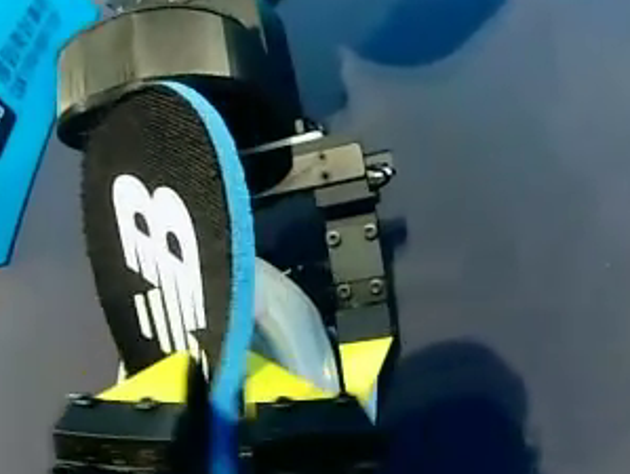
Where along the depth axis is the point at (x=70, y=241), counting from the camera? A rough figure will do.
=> 29 cm
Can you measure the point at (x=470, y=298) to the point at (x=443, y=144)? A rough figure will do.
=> 9 cm
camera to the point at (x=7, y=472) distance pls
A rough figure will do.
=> 21 cm
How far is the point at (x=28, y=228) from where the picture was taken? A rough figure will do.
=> 31 cm
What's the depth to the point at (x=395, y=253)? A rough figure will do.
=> 23 cm
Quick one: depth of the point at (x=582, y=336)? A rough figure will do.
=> 18 cm
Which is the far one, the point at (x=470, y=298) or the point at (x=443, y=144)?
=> the point at (x=443, y=144)
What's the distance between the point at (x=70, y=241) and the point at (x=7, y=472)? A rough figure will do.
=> 18 cm
